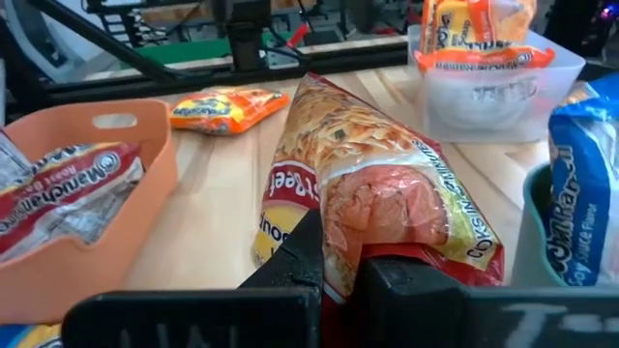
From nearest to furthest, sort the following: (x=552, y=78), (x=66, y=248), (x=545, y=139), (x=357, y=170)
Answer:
(x=357, y=170) → (x=66, y=248) → (x=552, y=78) → (x=545, y=139)

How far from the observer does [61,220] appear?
0.652 feet

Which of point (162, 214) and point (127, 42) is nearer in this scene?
point (162, 214)

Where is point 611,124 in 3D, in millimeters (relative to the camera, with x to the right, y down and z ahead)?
(128, -20, 131)

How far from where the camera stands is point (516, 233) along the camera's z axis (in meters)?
0.237

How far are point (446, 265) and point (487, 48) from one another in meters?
0.299

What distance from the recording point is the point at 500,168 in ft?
0.984

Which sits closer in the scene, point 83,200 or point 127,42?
point 83,200

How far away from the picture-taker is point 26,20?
5.623 ft

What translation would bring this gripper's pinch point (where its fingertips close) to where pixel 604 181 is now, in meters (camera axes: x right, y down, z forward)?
(0.110, -0.014, 0.017)

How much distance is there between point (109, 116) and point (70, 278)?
0.189m

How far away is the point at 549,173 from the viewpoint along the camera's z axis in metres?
0.173

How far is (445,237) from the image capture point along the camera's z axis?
7.6cm

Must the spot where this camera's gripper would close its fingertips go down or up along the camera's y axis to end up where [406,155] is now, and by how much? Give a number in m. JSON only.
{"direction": "up", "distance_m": 0.023}

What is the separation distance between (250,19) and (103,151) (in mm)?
354

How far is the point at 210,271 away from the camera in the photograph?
0.759ft

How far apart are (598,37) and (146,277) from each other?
3624 millimetres

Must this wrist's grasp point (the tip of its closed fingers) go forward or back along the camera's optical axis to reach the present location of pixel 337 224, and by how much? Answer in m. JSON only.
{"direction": "back", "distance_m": 0.029}

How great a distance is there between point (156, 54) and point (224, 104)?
1.219m

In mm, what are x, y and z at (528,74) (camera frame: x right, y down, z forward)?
(198, -86, 279)

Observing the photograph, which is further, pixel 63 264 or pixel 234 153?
pixel 234 153

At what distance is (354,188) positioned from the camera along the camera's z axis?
0.083 m

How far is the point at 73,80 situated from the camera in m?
0.557

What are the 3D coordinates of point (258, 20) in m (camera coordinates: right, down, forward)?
(-0.076, -0.235, 0.489)

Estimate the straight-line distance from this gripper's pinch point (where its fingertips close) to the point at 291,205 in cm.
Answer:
2.1

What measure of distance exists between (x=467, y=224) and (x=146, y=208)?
0.245 metres

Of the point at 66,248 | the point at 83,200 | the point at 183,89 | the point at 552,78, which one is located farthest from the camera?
the point at 183,89
